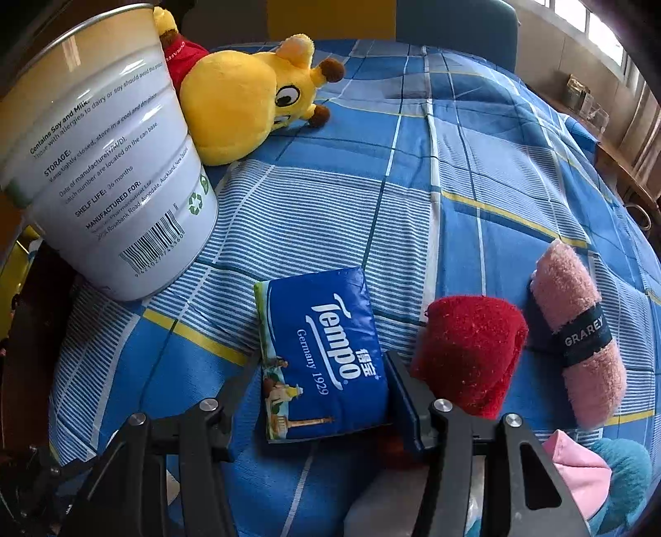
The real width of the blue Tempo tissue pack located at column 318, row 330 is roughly 4.7 centimeters.
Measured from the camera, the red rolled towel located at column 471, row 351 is 7.9 centimeters away.
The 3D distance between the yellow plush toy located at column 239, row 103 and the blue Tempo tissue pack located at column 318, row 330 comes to 16.0 centimeters.
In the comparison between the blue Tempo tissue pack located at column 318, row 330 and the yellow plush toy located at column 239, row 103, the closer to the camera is the blue Tempo tissue pack.
